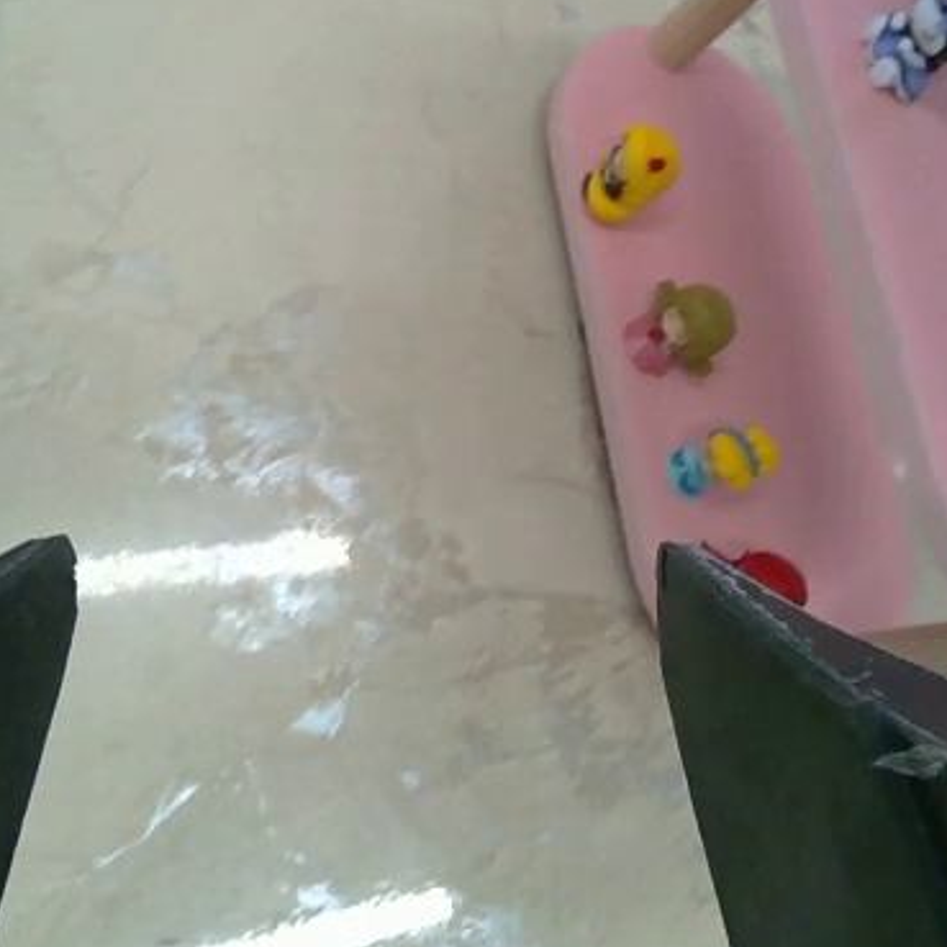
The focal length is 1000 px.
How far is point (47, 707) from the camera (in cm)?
13.7
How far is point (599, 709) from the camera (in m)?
0.479
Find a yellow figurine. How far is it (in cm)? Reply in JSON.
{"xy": [637, 170], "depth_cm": 49.1}
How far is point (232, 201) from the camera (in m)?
0.479
